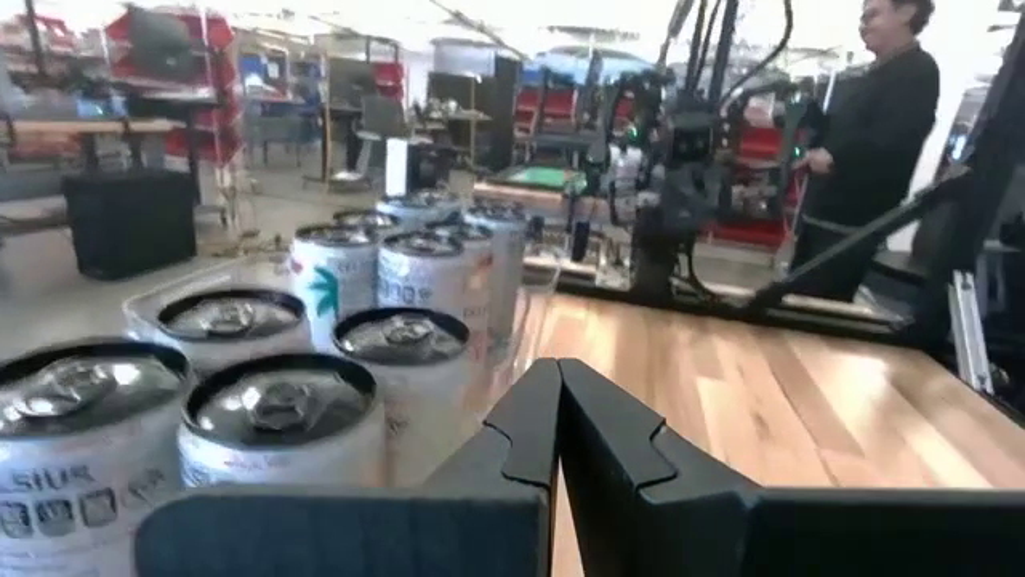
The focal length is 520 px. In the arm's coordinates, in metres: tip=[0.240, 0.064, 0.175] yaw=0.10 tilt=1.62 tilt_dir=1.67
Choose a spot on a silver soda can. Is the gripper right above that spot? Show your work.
Silver soda can: pixel (233, 326)
Going straight down, the gripper lands: below the image
Offset right in the image ≈ -0.120 m
Offset up in the image ≈ 0.089 m
Image right, in the arm's axes = (cos(yaw), sin(yaw)) = (cos(0.10), sin(0.10)) = (0.995, 0.100)
Image up, in the arm's axes = (-sin(yaw), cos(yaw)) = (-0.100, 0.995)
Move = offset right × image right + offset up × image up = -0.120 × (0.995, 0.100) + 0.089 × (-0.100, 0.995) = (-0.128, 0.077) m
New position = tip + move = (0.240, 0.064) + (-0.128, 0.077) = (0.112, 0.141) m
Length of the move = √((-0.128)² + 0.077²) = 0.149 m
Lined up (within 0.02 m)? 0.149 ≥ 0.02, so no
